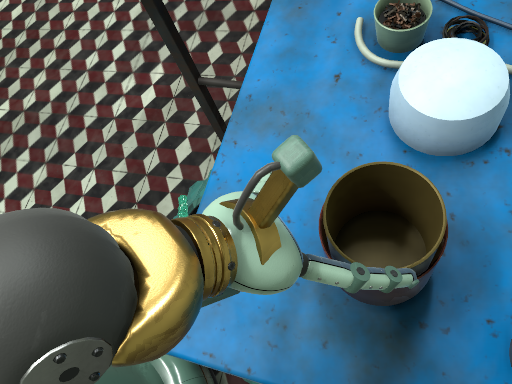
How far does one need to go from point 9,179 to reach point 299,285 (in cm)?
145.8

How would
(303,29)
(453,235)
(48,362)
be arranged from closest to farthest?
(48,362), (453,235), (303,29)

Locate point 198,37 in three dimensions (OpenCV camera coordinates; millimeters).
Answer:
(-212, -568, 1605)

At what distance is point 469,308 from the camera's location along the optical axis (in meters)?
0.34

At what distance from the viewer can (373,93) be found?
44.5cm

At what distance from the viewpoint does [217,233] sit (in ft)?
0.60

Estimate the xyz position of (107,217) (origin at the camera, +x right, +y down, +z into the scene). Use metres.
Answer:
(-0.062, 0.011, 0.183)

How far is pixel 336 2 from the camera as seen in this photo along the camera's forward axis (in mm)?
508

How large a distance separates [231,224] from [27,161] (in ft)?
5.14

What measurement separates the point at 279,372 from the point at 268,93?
28.1cm

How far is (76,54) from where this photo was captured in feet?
5.63

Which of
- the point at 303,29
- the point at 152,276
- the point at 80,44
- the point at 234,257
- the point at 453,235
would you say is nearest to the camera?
the point at 152,276

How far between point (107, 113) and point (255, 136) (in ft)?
4.05

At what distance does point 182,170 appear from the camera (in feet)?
4.52

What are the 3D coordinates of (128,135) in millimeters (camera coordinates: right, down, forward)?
(-434, -192, 1486)

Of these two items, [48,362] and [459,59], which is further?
[459,59]

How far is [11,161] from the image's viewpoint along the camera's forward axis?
1.56 m

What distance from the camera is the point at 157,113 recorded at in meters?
1.50

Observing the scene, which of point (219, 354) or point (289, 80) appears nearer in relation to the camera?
point (219, 354)

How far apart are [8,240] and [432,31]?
459mm

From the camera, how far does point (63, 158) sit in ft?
4.95

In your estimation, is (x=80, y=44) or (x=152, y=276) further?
(x=80, y=44)

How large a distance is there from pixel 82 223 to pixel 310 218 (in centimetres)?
27.8
